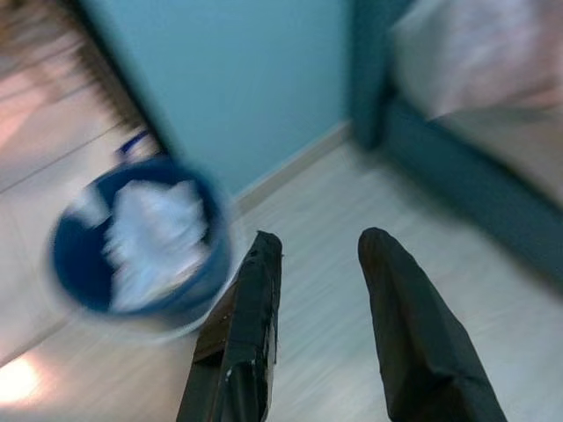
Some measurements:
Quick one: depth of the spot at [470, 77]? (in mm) about 495mm
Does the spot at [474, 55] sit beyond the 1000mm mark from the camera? no
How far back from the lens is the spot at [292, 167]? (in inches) about 38in
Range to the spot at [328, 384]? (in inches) about 29in
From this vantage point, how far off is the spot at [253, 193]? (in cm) about 95cm
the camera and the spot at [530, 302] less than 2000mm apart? yes
